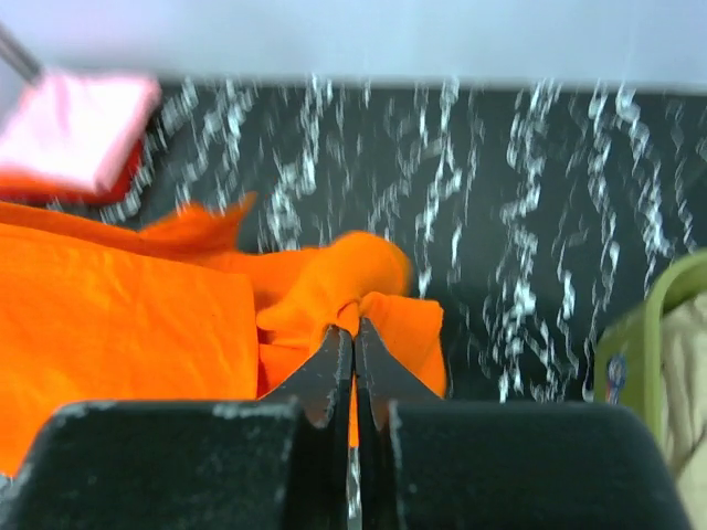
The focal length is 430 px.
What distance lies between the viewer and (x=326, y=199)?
63.7 cm

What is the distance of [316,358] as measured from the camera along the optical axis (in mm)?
105

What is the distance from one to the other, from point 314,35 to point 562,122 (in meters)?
0.39

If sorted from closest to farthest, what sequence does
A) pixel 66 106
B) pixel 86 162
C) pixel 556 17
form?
pixel 556 17
pixel 86 162
pixel 66 106

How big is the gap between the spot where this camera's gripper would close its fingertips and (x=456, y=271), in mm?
438

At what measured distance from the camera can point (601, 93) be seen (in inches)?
25.43

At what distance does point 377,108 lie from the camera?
2.270ft

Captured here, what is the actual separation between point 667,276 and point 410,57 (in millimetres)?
481

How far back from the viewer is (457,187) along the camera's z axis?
616 millimetres

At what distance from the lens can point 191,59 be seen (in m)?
0.73

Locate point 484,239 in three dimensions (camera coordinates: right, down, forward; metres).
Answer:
(0.169, -0.041, 0.579)

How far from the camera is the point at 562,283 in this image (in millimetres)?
542

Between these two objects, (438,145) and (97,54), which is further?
(97,54)

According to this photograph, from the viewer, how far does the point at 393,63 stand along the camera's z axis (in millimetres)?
674

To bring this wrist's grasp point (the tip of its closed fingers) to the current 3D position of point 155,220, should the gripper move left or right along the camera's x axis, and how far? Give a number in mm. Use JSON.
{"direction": "left", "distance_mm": 311}

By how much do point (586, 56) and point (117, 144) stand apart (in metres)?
0.71

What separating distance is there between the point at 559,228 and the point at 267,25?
0.51 meters

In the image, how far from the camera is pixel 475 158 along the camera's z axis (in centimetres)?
63.0

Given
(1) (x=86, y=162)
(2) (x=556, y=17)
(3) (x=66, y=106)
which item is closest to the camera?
(2) (x=556, y=17)

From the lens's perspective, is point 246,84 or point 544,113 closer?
point 544,113

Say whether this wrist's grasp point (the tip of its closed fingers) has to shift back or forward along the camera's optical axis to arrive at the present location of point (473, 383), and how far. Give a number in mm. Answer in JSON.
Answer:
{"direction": "forward", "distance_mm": 360}

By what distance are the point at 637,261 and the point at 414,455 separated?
0.62m

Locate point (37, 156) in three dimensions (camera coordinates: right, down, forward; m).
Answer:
(-0.492, -0.174, 0.655)

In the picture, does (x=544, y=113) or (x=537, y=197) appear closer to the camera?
(x=537, y=197)

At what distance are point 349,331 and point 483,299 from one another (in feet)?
1.47

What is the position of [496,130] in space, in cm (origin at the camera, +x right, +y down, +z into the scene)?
(20.7, -20.8, 64.5)

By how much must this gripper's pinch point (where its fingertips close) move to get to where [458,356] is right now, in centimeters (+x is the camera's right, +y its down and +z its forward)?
(12.4, 8.5, 37.5)
